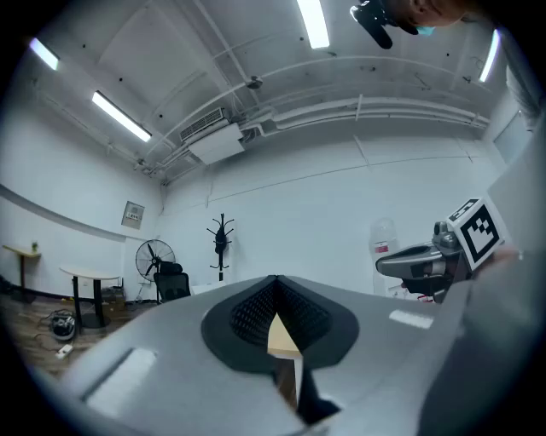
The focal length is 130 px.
Operator: Depth ordering question: pixel <286, 239> in front of pixel <317, 279> relative to the camera? Return a boolean.
Robot: False
Operator: What depth does the camera see pixel <290, 157> at, in m? Digits only.
Robot: 1.83
Operator: is pixel <318, 227> nearer to camera compared to pixel <238, 250>
Return a boolean.
Robot: True
